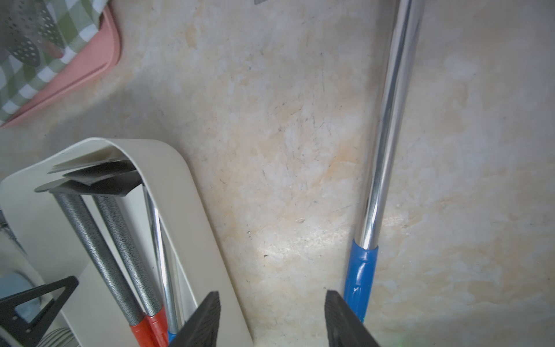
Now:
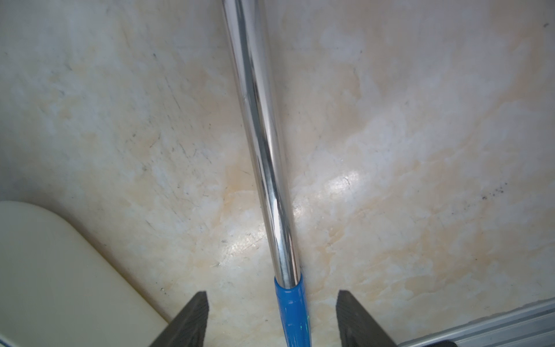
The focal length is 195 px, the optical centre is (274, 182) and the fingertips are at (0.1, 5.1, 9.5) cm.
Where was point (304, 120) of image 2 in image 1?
[415, 116]
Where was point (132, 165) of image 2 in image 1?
[272, 125]
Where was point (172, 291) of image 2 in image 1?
[256, 236]
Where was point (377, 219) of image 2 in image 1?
[456, 213]
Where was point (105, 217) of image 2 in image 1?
[234, 160]
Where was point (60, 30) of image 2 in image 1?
[267, 30]
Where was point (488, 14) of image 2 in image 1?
out of view
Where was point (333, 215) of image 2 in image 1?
[416, 200]
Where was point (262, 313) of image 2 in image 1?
[323, 279]
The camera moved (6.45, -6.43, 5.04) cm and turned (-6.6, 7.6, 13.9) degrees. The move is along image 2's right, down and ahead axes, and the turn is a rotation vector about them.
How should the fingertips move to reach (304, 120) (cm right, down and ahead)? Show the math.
Match in image 1: (415, 116)
Lens distortion: small
Without the rotation = (415, 116) rotated by (6.6, -7.6, -13.9) degrees = (364, 67)
Disparity in x = 364 - 304 = 60 px
Pixels from centre = 364 - 274 = 90 px
Depth = (focal length * move right - pixels from centre * move ahead) / disparity = (195 * 6.45 - 90 * 5.04) / 60 = (1257.75 - 453.6) / 60 = 804.15 / 60 = 13.4 cm
Right of the camera: about 2.1 cm
Down from the camera: about -4.0 cm
From the fingertips = (right, down, depth) - fingertips = (2.1, -4.0, 13.4) - (0.1, 5.1, 9.5) = (2.0, -9.1, 3.9) cm
Would the fingertips close on that exact spot? no
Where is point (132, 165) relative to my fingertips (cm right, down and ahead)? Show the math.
Match in image 1: (272, 125)
Lens distortion: small
Without the rotation = (272, 125) rotated by (6.6, -7.6, -13.9) degrees = (228, 104)
Disparity in x = 228 - 132 = 96 px
Pixels from centre = 228 - 274 = -46 px
Depth = (focal length * move right - pixels from centre * move ahead) / disparity = (195 * 6.45 - (-46) * 5.04) / 96 = (1257.75 - (-231.84)) / 96 = 1489.59 / 96 = 15.5 cm
Right of the camera = (x - centre x) * depth / focal length = (132 - 274) * 15.5 / 195 = -11.3 cm
Down from the camera = (y - centre y) * depth / focal length = (165 - 182) * 15.5 / 195 = -1.4 cm
From the fingertips = (right, down, depth) - fingertips = (-11.3, -1.4, 15.5) - (0.1, 5.1, 9.5) = (-11.4, -6.5, 6.0) cm
Would the fingertips close on that exact spot? no
